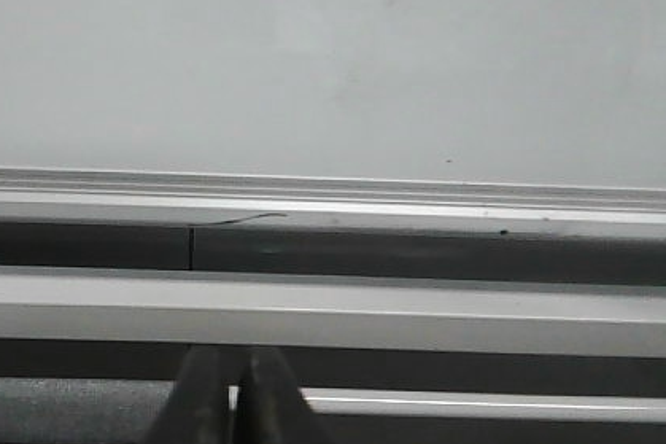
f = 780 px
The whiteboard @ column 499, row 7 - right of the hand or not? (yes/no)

yes

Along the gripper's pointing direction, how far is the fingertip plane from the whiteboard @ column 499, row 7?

0.124 m

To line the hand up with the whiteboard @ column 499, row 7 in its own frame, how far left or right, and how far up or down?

right 0.076 m, up 0.040 m

